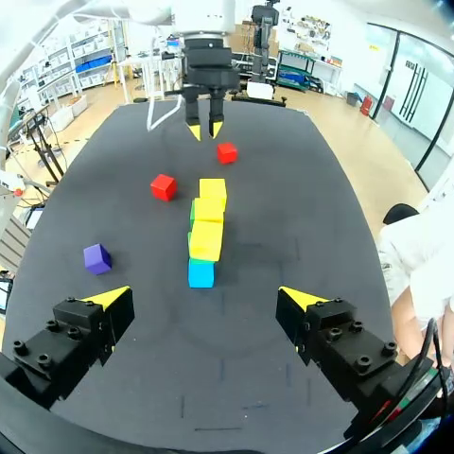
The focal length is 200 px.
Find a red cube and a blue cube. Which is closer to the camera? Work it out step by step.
Red cube: pixel (165, 184), depth ≈ 31.6 cm
Blue cube: pixel (200, 271), depth ≈ 23.4 cm
Depths: 23.4 < 31.6
Closer to the camera: blue cube
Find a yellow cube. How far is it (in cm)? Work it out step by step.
Location: (207, 234)
Endpoints: (203, 259), (208, 221)
Apparent span = √((208 - 203)² + (259 - 221)²) = 38 px
Real span ≈ 3.8 cm
Distance from the camera = focal length · real span / apparent span = 200 · 3.8 / 38 = 20.0 cm
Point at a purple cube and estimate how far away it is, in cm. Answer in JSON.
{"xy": [97, 262], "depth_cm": 23.2}
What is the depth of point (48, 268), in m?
0.247
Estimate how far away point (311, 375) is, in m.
0.177
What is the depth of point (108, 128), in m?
0.489
